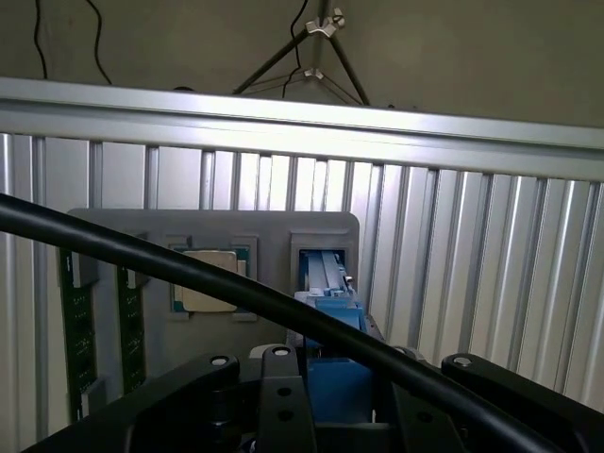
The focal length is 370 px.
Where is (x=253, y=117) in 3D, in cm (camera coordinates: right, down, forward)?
(-3.4, -7.9, 25.9)

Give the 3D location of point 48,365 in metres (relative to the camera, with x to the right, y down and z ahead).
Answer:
(-0.192, 0.102, 0.278)

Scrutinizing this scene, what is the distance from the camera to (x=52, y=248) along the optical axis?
265 mm

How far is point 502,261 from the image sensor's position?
0.275 m

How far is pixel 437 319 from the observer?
0.915 ft

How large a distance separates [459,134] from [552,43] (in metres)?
1.174

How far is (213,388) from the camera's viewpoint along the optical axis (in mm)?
97

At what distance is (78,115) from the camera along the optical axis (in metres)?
0.255

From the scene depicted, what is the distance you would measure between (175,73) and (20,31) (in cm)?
43.9

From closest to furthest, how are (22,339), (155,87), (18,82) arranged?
(18,82), (22,339), (155,87)

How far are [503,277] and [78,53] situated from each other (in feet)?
3.995

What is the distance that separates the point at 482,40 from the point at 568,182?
104.8cm

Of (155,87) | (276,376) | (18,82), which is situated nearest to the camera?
(276,376)

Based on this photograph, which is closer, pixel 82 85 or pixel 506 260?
pixel 82 85

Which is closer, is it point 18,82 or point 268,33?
point 18,82

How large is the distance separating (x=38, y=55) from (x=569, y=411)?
135.8 cm

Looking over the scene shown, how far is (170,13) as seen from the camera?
104.7 centimetres

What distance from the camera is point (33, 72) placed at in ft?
3.403

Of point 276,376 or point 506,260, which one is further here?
point 506,260

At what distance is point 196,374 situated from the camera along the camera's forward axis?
0.312 feet

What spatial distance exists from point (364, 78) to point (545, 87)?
0.551 metres

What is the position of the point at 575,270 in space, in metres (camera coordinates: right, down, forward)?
(0.207, 0.030, 0.278)

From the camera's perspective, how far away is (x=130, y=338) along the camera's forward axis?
0.835ft
